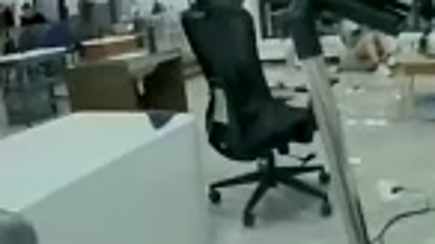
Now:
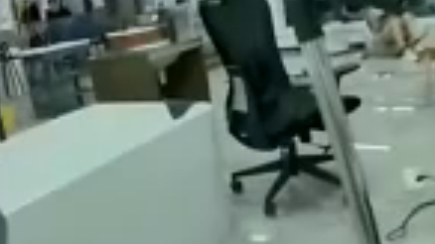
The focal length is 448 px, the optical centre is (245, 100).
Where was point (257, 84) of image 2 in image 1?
[238, 96]
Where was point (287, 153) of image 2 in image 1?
[265, 164]
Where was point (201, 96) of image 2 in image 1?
[179, 107]
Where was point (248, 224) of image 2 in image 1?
[226, 235]
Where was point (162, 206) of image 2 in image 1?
[144, 216]
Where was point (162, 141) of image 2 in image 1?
[144, 151]
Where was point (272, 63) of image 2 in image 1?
[254, 76]
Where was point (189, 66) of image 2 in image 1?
[166, 77]
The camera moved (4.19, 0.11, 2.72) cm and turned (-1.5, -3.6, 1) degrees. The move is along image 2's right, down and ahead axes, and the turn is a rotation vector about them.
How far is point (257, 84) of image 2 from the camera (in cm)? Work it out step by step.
Match in image 1: (238, 96)
Lens distortion: small
Without the rotation = (238, 96) rotated by (1.5, 3.6, -1) degrees = (266, 84)
Disparity in x = 266 - 257 = 9 px, too small to triangulate
Depth: about 192.4 cm
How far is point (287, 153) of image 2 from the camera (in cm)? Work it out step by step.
Match in image 1: (265, 164)
Lens distortion: small
Without the rotation = (265, 164) rotated by (1.5, 3.6, -1) degrees = (294, 152)
Disparity in x = 294 - 287 = 7 px, too small to triangulate
Depth: about 220.5 cm
